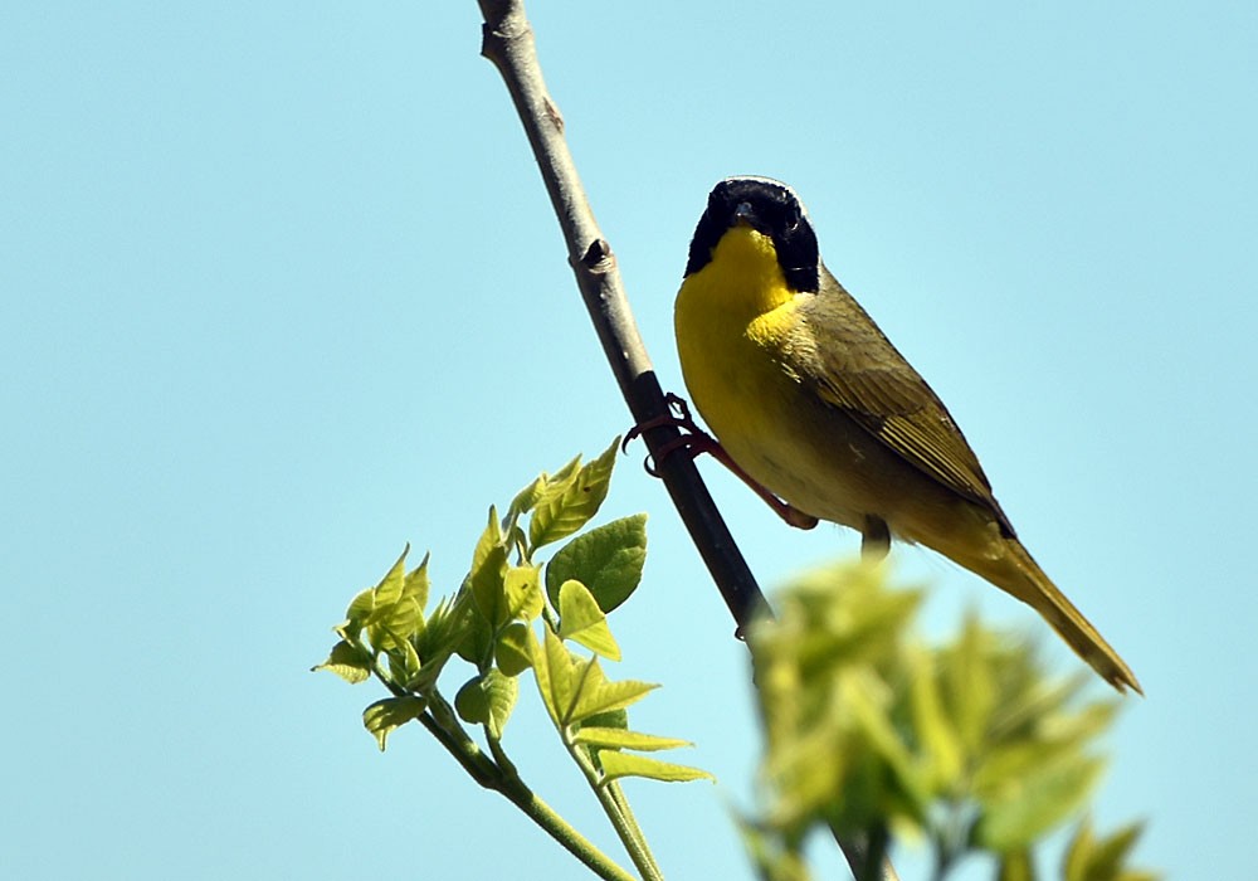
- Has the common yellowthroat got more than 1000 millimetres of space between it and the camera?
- no
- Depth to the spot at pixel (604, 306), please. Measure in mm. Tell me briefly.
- Looks like 281 millimetres.
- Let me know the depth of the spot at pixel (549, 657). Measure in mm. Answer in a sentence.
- It's 221 millimetres away.
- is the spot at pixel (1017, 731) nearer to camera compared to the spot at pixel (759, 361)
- yes
